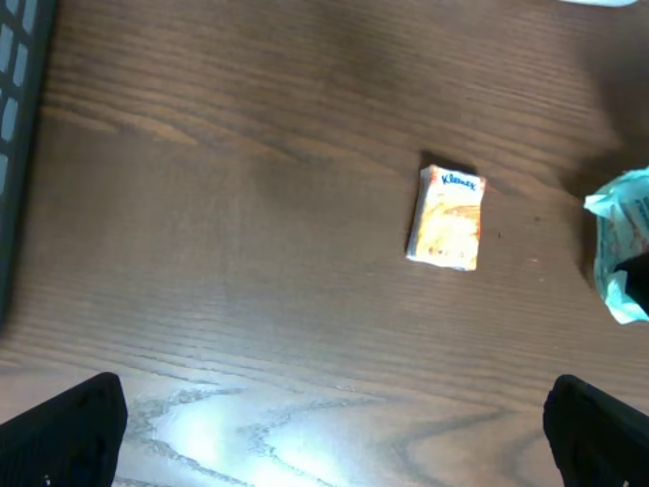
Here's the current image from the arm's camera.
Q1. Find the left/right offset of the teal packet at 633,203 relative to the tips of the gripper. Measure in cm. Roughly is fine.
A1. Looks like 24 cm right.

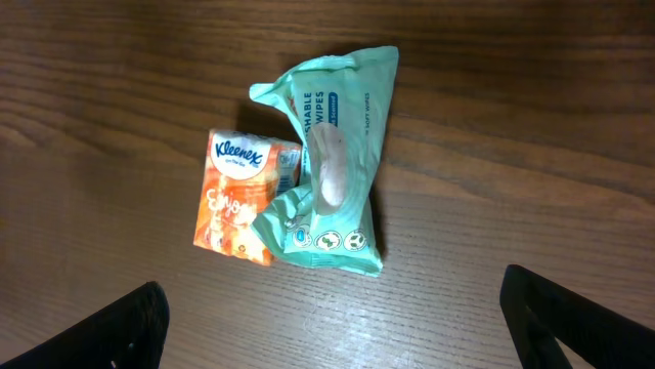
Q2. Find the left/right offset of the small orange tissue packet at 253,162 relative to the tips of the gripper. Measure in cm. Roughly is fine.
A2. Looks like 4 cm left.

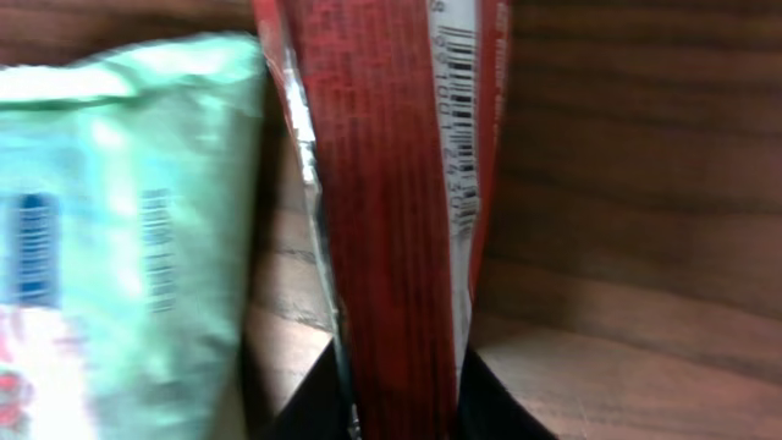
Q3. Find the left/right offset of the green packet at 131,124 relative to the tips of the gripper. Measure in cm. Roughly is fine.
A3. Looks like 4 cm left.

